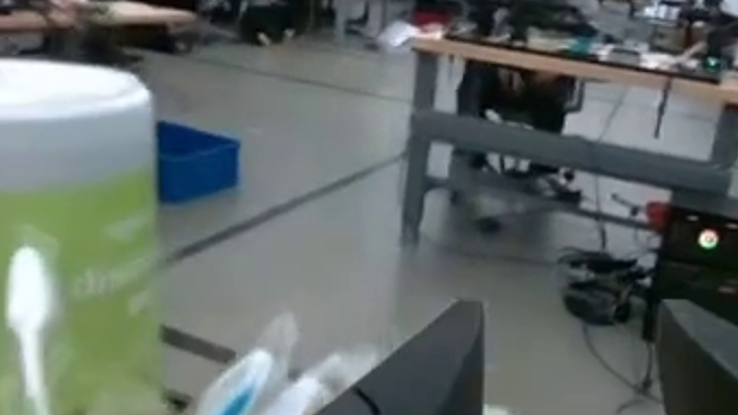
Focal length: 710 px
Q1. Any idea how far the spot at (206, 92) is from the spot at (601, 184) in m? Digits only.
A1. 2.93

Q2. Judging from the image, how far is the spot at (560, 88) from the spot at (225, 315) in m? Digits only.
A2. 1.45

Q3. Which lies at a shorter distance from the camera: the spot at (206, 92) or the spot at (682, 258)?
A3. spot at (682, 258)

